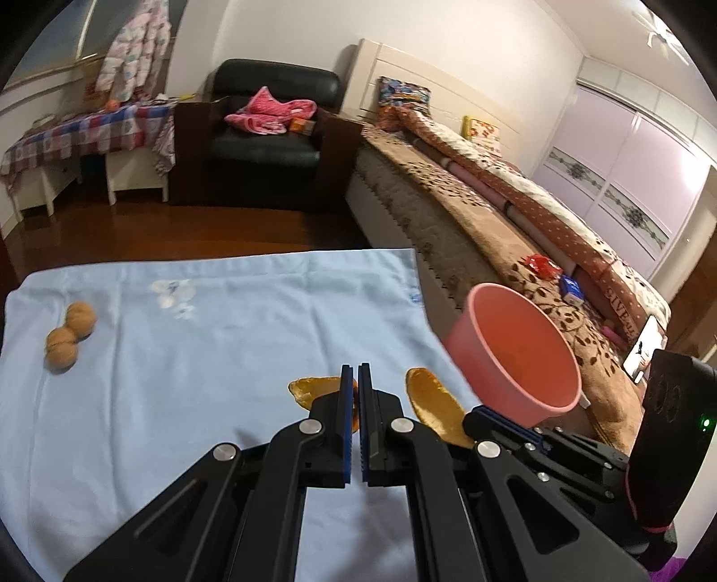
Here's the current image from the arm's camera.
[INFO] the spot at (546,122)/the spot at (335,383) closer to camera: spot at (335,383)
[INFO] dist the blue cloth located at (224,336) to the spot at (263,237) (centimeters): 103.5
